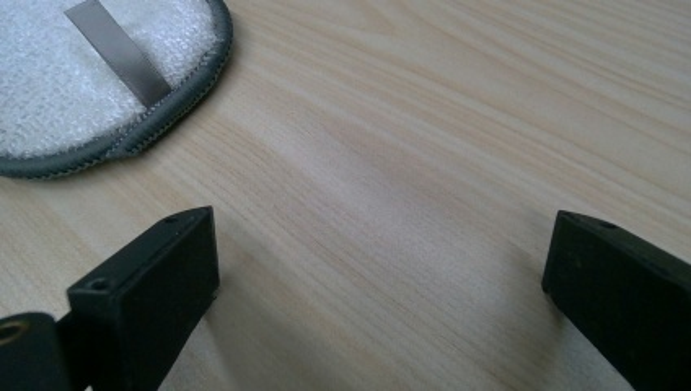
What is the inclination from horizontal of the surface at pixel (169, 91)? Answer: 32 degrees
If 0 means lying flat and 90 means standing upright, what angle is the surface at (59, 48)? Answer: 6 degrees
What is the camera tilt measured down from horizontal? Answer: 62 degrees
